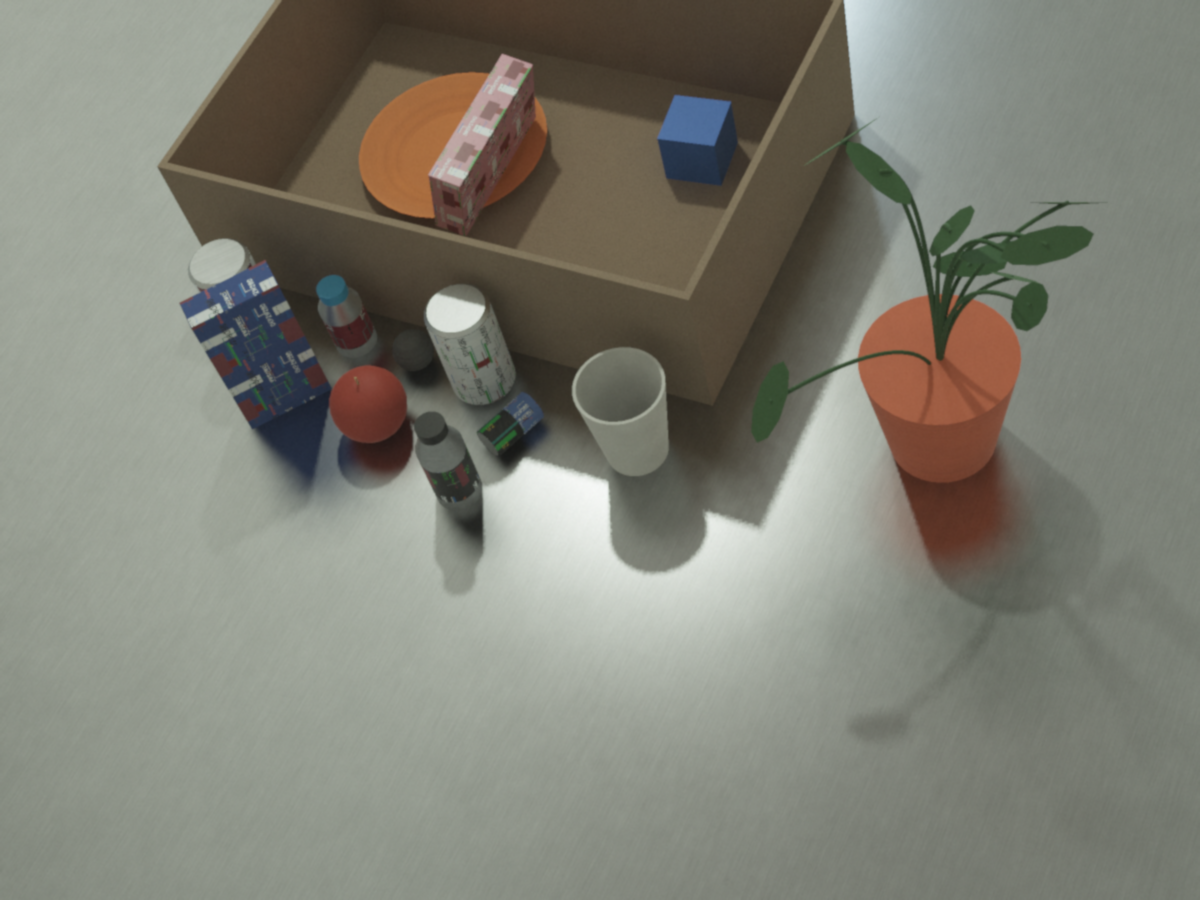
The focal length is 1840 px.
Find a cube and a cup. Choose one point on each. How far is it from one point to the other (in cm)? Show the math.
Cube: pixel (698, 140), depth ~ 191.4 cm
Cup: pixel (624, 397), depth ~ 177.7 cm
Difference in the image plane ~ 28.3 cm
Depth difference = 191.4 - 177.7 = 13.7 cm
Total distance = sqrt(difference in the image plane**2 + depth difference**2) = sqrt(28.3**2 + 13.7**2) = 31.4 cm
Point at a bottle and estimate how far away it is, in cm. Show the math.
Pixel: (446, 462)
Edges: (423, 470), (467, 450)
Apparent span = sqrt((467 - 423)**2 + (470 - 450)**2) = 48 px
Real span ~ 4.6 cm
Distance from the camera = focal length * real span / apparent span = 1840 * 4.6 / 48 = 176.3 cm
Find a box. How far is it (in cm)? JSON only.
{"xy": [483, 145], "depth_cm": 190.7}
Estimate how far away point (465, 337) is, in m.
1.762
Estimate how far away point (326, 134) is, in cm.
210.8
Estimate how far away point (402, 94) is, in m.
2.094
